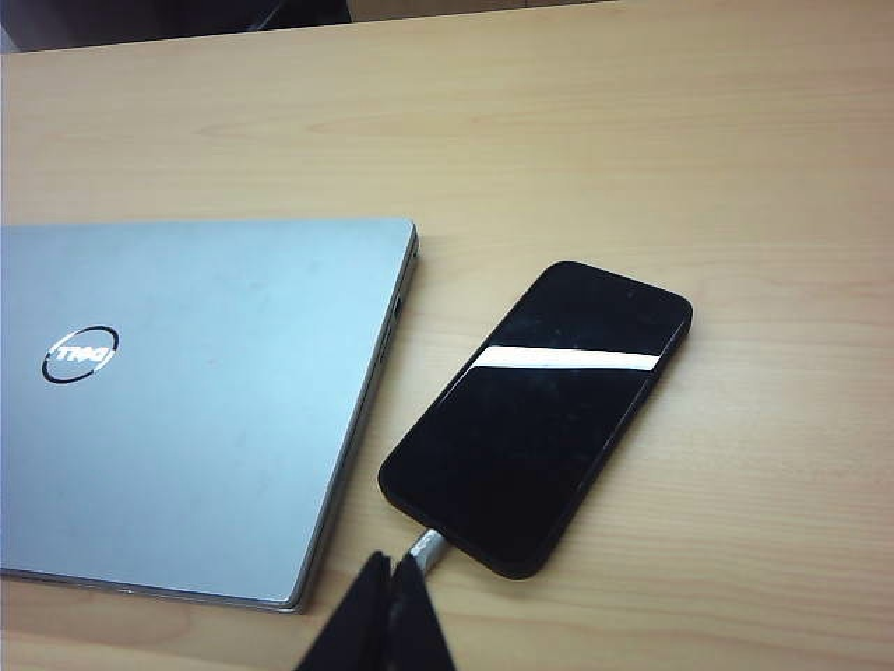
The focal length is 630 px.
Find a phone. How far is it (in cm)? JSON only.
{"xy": [538, 413], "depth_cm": 28.1}
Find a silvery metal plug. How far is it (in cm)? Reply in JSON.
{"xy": [426, 550], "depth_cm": 25.0}
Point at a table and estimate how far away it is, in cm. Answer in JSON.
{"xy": [784, 155], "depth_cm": 40.6}
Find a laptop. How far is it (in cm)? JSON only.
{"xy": [196, 421], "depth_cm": 29.5}
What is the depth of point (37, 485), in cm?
28.3
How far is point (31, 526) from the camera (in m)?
0.269
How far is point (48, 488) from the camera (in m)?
0.281
